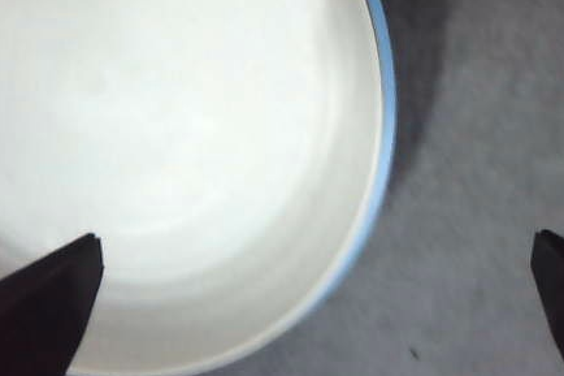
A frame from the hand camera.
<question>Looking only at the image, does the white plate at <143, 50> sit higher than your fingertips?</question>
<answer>yes</answer>
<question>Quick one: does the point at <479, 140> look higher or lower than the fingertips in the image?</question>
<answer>higher</answer>
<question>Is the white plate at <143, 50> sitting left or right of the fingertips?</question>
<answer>left</answer>
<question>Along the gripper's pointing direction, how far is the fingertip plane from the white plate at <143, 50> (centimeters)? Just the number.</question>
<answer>9.2</answer>
